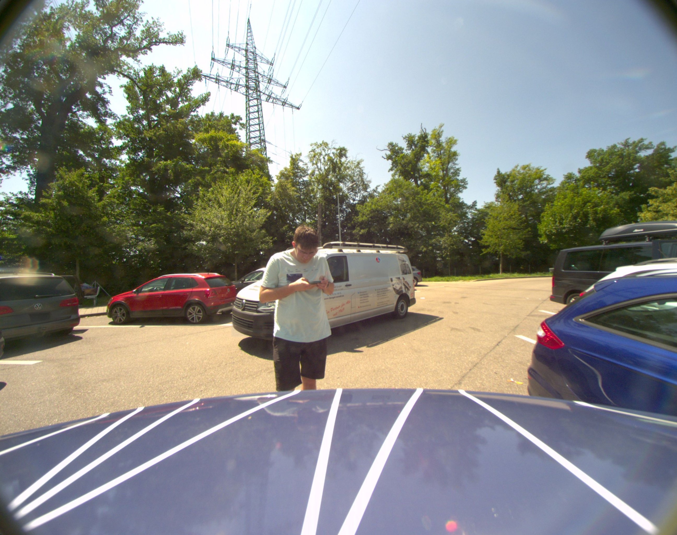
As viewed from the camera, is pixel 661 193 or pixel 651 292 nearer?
pixel 651 292

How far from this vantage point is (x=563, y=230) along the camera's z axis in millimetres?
24783

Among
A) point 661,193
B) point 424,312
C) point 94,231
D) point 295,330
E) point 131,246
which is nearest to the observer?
point 295,330

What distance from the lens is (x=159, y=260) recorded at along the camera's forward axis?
20448 millimetres

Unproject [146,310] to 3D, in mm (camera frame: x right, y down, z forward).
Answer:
(-5663, 1187, 6962)

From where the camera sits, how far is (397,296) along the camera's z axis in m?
6.52

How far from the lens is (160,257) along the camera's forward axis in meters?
19.3

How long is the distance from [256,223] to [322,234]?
35.2 ft

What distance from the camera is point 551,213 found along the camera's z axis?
26.3 metres

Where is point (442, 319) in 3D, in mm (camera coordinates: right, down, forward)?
(3140, 1502, 7259)

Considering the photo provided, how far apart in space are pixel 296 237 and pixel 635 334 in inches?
915

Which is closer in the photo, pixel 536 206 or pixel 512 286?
pixel 512 286

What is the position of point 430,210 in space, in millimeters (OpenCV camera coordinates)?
(11486, -7499, 30108)

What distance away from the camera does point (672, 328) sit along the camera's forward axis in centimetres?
121

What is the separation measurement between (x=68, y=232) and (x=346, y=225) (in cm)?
2170

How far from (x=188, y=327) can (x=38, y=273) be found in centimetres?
1792

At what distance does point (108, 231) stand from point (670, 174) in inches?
1275

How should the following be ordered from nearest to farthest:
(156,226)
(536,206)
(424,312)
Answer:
(424,312)
(156,226)
(536,206)

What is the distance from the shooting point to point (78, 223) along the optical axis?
1166 cm

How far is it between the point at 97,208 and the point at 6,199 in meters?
14.1

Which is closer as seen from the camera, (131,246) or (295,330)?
(295,330)

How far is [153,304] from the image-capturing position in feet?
22.7

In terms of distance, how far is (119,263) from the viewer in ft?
63.3
